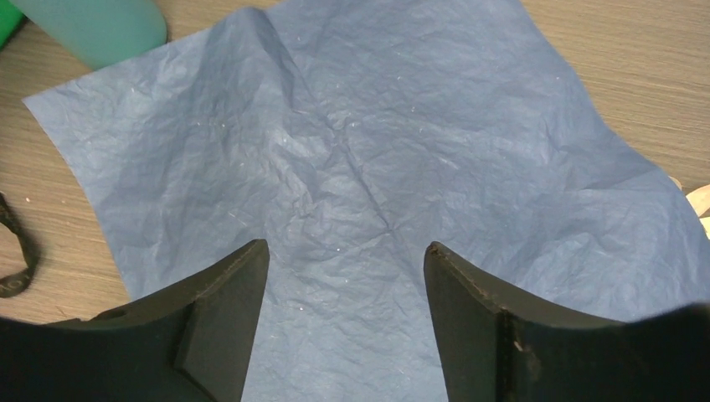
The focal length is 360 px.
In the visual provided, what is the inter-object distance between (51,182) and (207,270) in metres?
0.385

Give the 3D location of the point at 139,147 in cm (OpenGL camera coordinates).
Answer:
(-22.5, 6.1, -38.2)

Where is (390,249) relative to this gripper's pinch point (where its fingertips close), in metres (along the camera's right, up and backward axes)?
(0.044, -0.027, -0.225)

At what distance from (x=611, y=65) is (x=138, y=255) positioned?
565 mm

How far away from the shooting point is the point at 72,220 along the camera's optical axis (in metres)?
0.370

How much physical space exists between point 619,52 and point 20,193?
682 mm

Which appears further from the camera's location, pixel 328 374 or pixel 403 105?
pixel 403 105

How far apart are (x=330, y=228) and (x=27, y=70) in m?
0.376

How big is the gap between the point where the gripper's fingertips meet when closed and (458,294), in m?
0.058

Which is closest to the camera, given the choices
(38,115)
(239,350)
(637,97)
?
(239,350)

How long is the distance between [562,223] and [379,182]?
191 millimetres

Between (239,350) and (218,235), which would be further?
(218,235)

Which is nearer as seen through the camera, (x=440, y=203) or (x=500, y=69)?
(x=440, y=203)

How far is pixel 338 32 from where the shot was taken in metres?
0.410

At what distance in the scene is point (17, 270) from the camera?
0.361 m

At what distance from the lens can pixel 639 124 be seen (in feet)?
1.332

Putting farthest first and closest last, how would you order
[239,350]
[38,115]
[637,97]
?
[637,97] > [38,115] > [239,350]

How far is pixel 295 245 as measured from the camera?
37.2 cm

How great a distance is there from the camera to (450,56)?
1.344 ft

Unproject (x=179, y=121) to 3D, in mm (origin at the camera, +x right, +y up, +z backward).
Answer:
(-184, 91, -388)

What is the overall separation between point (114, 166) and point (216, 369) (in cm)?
36.7

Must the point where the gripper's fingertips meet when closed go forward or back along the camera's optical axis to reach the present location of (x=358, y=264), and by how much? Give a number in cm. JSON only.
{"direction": "forward", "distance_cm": 22.2}

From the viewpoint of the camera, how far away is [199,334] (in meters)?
0.082

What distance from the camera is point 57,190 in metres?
0.374

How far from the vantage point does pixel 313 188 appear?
0.381m

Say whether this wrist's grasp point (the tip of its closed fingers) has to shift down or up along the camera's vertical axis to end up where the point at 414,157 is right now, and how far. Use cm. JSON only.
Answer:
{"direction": "up", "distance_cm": 7.0}

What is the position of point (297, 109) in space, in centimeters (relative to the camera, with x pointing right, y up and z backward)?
(-5.7, 10.4, -39.0)
